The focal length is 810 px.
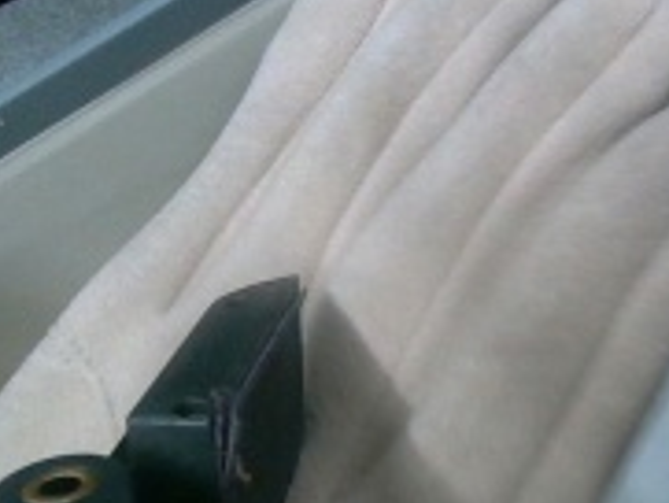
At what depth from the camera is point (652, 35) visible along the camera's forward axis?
0.452 feet

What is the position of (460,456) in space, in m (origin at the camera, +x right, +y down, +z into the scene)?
(0.016, 0.027, 0.102)

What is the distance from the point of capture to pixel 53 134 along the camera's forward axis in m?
0.18

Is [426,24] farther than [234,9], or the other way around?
[234,9]

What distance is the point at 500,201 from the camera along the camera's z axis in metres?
0.12

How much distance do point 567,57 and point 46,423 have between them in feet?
0.34

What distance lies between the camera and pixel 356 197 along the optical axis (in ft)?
0.45

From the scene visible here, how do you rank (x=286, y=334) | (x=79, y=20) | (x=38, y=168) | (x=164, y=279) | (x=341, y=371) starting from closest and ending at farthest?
(x=286, y=334)
(x=341, y=371)
(x=164, y=279)
(x=38, y=168)
(x=79, y=20)

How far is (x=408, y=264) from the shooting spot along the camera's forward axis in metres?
0.12

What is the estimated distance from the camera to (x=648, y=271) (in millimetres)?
102

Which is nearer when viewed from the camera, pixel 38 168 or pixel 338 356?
pixel 338 356

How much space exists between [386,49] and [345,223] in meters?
0.04

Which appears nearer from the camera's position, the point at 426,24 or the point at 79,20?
the point at 426,24

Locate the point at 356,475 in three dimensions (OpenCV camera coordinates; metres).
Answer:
(0.003, 0.031, 0.108)

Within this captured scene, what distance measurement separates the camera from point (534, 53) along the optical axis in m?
0.14

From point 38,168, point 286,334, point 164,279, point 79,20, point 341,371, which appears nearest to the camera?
point 286,334

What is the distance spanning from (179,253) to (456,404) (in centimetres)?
6.0

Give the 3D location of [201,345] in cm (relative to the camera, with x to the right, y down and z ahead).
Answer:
(-1.4, 1.0, 8.6)

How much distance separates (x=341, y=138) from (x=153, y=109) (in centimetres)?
6.2

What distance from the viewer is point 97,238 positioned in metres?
0.20

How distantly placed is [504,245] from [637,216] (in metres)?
0.02

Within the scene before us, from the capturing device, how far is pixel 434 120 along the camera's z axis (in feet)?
0.46

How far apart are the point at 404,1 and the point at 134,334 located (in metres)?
0.09
